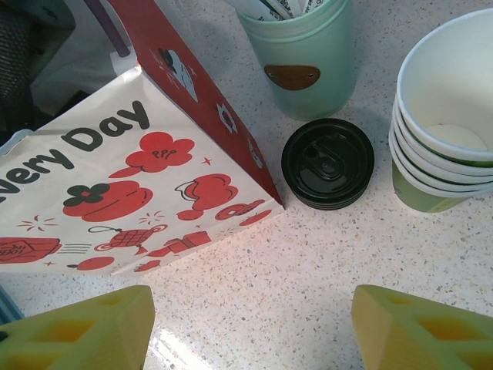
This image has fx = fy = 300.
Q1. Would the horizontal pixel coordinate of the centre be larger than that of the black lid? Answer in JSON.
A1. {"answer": "no"}

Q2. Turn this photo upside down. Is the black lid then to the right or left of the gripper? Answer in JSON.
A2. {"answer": "left"}

